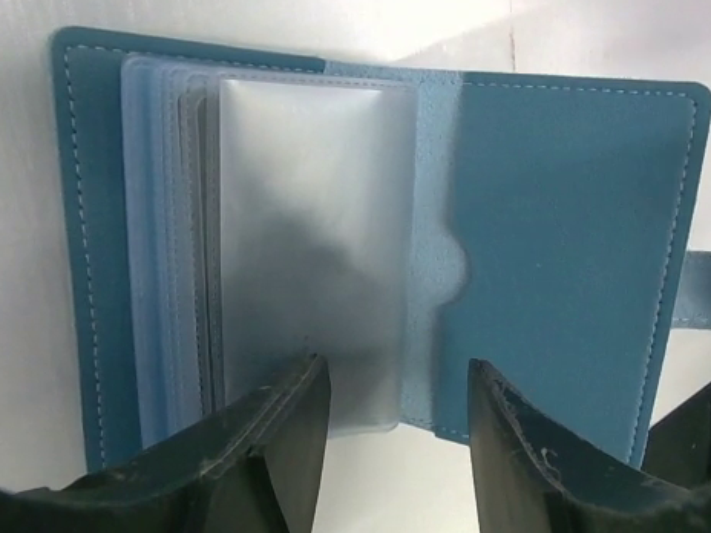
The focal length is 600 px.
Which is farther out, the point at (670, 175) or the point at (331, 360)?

The point at (331, 360).

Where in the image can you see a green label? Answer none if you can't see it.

none

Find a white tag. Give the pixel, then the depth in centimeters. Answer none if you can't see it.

none

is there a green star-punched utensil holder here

No.

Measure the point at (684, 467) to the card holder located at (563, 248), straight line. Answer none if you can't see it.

26.0 cm.

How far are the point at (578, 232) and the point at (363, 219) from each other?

5.4 cm.

